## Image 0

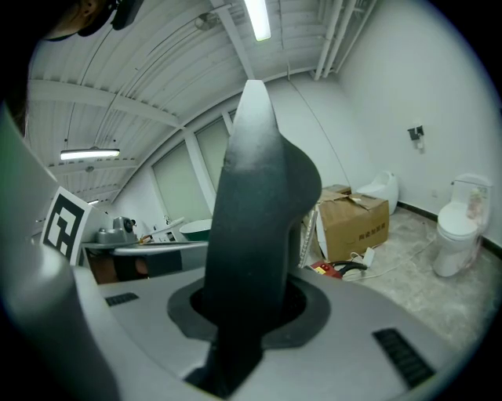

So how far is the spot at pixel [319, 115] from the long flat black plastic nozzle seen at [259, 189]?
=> Around 2.42 m, point to point.
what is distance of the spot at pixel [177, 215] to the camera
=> Roughly 2.85 m.
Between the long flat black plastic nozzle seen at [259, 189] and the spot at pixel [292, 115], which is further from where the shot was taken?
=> My answer is the spot at pixel [292, 115].
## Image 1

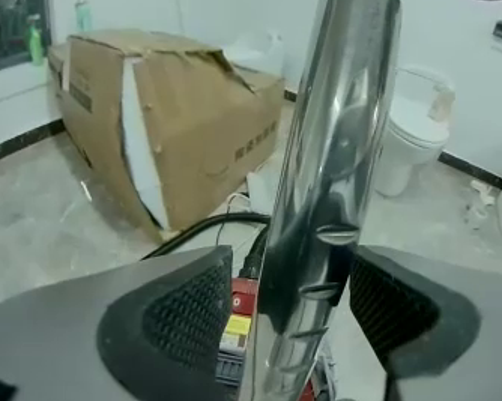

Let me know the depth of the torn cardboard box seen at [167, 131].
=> Depth: 0.57 m.
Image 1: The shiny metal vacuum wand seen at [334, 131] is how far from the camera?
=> About 0.07 m.
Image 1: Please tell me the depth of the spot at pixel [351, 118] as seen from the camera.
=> It's 0.06 m away.
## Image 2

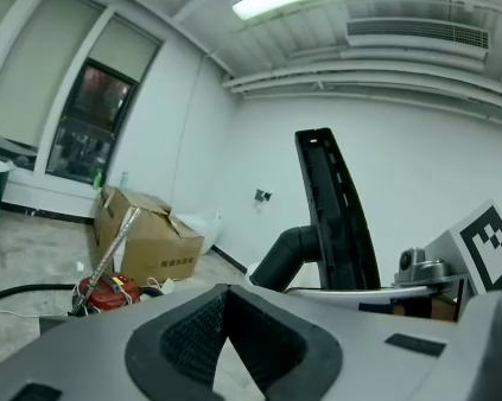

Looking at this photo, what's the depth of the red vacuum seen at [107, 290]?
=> Roughly 0.55 m.
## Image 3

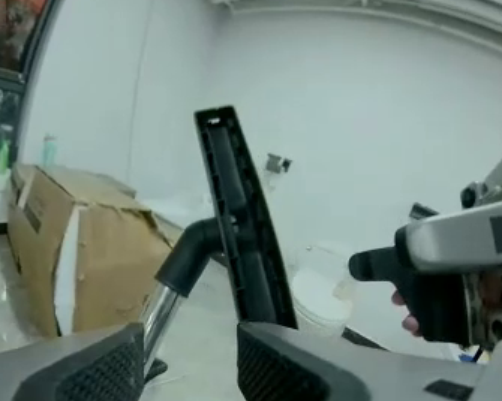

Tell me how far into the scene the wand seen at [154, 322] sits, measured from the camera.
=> I'd estimate 0.15 m.
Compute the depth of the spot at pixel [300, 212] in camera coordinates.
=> Around 1.80 m.
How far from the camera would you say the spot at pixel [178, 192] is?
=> Somewhere near 2.02 m.
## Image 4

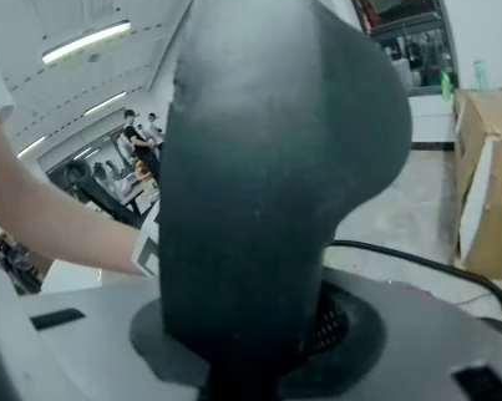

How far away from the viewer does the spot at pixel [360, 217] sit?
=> That's 1.14 m.
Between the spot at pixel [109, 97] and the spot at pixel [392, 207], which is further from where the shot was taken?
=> The spot at pixel [109, 97] is further.
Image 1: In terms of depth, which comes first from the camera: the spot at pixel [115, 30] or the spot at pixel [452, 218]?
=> The spot at pixel [115, 30] is in front.
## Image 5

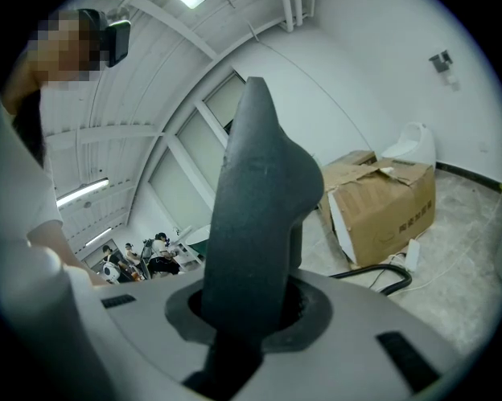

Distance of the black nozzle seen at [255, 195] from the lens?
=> Maybe 0.06 m.
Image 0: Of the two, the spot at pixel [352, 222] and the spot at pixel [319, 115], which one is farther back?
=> The spot at pixel [319, 115] is the farther one.
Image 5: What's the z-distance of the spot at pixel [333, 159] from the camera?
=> That's 1.35 m.
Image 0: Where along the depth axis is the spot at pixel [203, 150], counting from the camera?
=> Somewhere near 2.37 m.
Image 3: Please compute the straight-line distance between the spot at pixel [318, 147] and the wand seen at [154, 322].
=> roughly 1.80 m
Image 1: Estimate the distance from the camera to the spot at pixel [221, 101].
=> Approximately 0.68 m.
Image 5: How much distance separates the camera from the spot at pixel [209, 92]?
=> 1.60 m, roughly.
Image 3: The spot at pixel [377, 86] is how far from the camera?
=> Its depth is about 1.61 m.
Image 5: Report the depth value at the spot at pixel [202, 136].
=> 1.96 m or so.
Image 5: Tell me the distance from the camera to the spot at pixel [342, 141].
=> It's 1.23 m away.
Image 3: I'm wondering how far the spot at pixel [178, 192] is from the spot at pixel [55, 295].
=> ~1.58 m
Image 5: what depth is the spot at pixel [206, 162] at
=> That's 2.13 m.
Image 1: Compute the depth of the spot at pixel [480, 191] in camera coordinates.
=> 1.11 m.
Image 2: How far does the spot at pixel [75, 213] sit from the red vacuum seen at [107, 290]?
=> I'd say 1.68 m.
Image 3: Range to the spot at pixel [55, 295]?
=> 0.49 m or so.
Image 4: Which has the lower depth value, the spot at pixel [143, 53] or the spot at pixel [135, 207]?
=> The spot at pixel [135, 207] is nearer the lens.
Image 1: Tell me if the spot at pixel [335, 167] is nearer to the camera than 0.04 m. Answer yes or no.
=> no
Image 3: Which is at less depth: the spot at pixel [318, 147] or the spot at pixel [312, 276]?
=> It looks like the spot at pixel [312, 276] is nearer.
